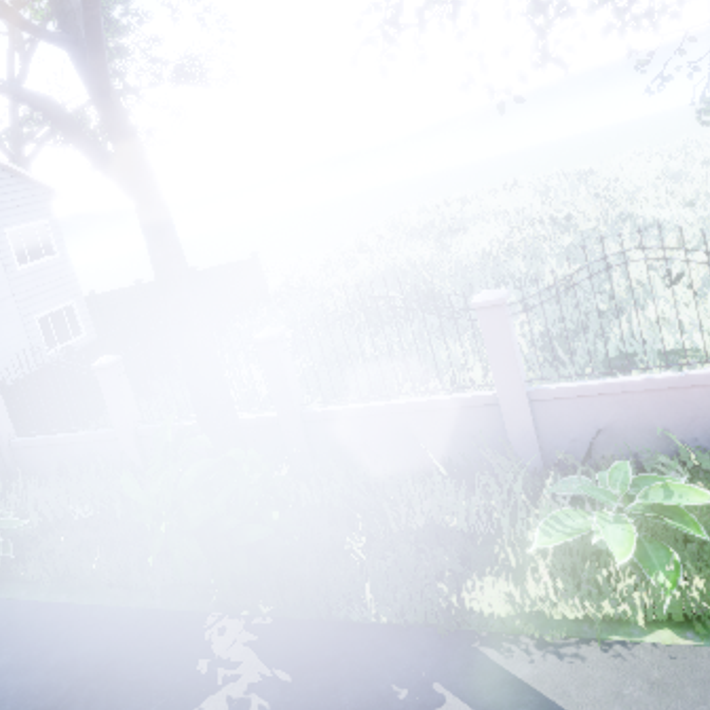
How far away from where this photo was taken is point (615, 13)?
21.5ft

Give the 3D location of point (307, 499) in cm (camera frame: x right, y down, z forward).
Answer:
(-77, 206, 1020)

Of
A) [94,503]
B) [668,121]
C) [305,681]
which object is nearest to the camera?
[305,681]

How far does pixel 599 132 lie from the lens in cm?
6798

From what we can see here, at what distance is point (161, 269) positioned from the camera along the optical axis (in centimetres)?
944

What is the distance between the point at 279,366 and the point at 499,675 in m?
5.05

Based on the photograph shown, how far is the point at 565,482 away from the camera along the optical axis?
8292 mm

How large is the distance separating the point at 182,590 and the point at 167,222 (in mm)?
4988

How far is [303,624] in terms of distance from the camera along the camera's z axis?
25.7ft

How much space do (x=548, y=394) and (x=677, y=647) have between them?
10.9ft

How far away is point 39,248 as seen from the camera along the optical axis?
2166cm

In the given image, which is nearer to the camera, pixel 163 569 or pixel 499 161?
pixel 163 569

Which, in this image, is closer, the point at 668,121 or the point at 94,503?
the point at 94,503

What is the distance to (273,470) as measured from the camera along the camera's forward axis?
35.9 ft

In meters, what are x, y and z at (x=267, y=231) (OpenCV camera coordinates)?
(-8.59, -11.97, 62.98)

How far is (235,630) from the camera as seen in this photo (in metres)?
7.98

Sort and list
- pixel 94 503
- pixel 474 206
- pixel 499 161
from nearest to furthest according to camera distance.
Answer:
pixel 94 503 < pixel 474 206 < pixel 499 161

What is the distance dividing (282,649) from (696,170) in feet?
83.3

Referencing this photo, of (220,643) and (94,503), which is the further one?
(94,503)

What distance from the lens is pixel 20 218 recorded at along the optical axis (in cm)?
2093

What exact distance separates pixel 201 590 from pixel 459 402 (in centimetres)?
419

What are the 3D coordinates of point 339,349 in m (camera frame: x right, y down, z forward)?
(-0.47, -0.20, 15.92)

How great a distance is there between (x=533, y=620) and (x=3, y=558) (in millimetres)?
8258
